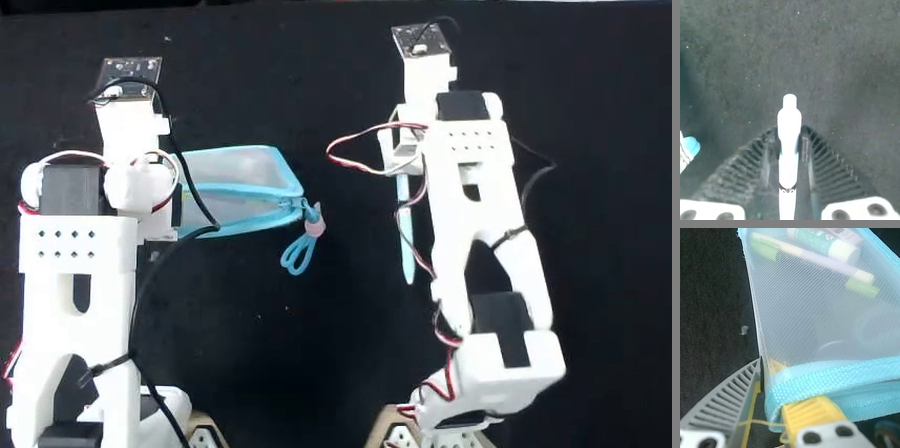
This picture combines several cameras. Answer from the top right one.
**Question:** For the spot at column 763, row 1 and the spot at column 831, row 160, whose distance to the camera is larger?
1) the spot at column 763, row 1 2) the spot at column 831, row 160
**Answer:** 1

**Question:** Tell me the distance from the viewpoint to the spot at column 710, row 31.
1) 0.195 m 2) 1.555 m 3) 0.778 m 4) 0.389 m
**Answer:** 1

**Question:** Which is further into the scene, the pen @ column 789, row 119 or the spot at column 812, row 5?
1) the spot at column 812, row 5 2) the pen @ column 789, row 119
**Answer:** 1

